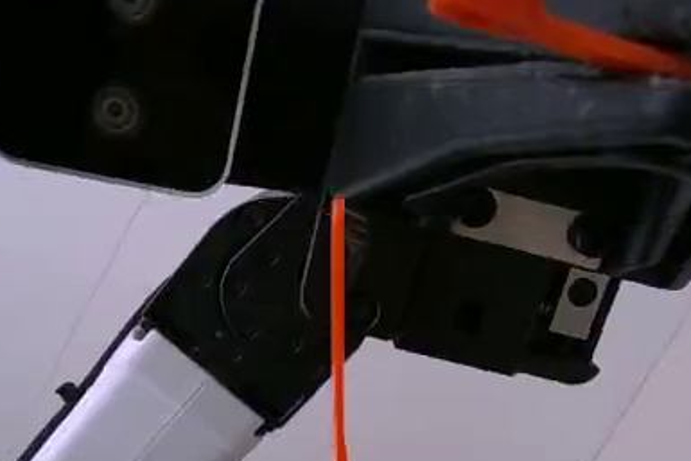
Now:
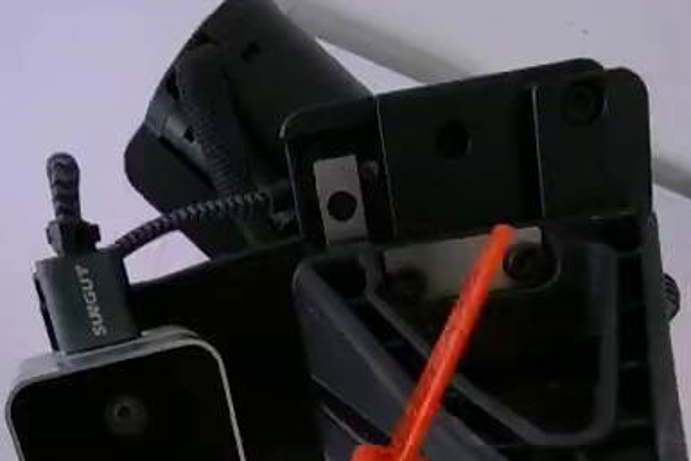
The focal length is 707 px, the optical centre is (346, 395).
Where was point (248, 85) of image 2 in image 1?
out of view
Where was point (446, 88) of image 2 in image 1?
moved
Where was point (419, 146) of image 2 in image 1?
out of view
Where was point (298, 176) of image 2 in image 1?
moved
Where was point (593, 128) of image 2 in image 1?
moved
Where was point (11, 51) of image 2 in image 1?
out of view
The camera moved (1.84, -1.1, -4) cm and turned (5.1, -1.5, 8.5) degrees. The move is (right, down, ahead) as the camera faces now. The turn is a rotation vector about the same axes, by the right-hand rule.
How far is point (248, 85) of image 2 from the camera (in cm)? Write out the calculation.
Match in image 1: out of view, so can't triangulate
Depth ≈ 19.5 cm
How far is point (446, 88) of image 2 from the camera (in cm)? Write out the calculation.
Match in image 1: it moved, so can't triangulate
Depth ≈ 13.0 cm
